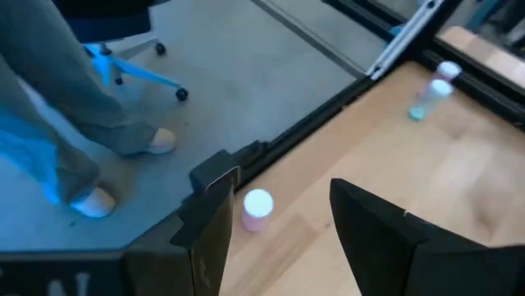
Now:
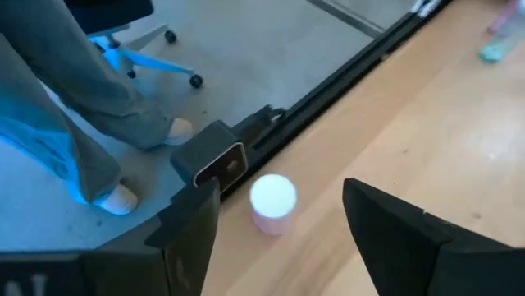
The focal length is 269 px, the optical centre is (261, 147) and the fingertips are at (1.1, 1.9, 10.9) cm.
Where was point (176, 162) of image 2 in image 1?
[194, 176]
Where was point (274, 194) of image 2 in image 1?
[257, 201]
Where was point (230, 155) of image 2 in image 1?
[230, 174]
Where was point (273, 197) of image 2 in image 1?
[256, 203]
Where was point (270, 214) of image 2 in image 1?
[255, 214]
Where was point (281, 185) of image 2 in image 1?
[263, 195]
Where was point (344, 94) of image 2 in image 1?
[311, 134]
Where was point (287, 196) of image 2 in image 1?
[266, 204]
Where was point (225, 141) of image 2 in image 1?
[228, 164]
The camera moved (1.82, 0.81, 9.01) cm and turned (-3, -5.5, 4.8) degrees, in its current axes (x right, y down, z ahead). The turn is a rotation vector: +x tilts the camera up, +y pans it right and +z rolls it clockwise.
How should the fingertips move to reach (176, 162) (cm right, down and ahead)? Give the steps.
Same point in image 1: (194, 176)
Lens distortion: small
Corrected for the turn = (194, 176) rotated by (3, 5.5, -4.8) degrees = (223, 166)
Parallax in x = 223 - 176 = 47 px
Pixels from centre = 223 - 261 = -38 px
Depth = (focal length × move right - pixels from centre × move ahead) / parallax = (269 × 1.82 - (-38) × 9.01) / 47 = (489.58 - (-342.38)) / 47 = 831.96 / 47 = 17.7 cm
Right of the camera = (x - centre x) × depth / focal length = (176 - 261) × 17.7 / 269 = -5.6 cm
Down from the camera = (y - centre y) × depth / focal length = (162 - 147) × 17.7 / 269 = 1.0 cm
Offset = (right, down, depth) - fingertips = (-5.6, 1.0, 17.7) - (1.1, 1.9, 10.9) = (-6.7, -0.9, 6.8) cm
Would closing now pinch that exact spot? no
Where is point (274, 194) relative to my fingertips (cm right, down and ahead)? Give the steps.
Same point in image 1: (257, 201)
Lens distortion: small, but the shift is too small to rely on once the turn is undone
Depth by eye ≈ 15.6 cm
Right of the camera = (x - centre x) × depth / focal length = (274 - 261) × 15.6 / 269 = 0.8 cm
Down from the camera = (y - centre y) × depth / focal length = (194 - 147) × 15.6 / 269 = 2.7 cm
Offset = (right, down, depth) - fingertips = (0.8, 2.7, 15.6) - (1.1, 1.9, 10.9) = (-0.3, 0.8, 4.7) cm
Would closing now pinch that exact spot? no
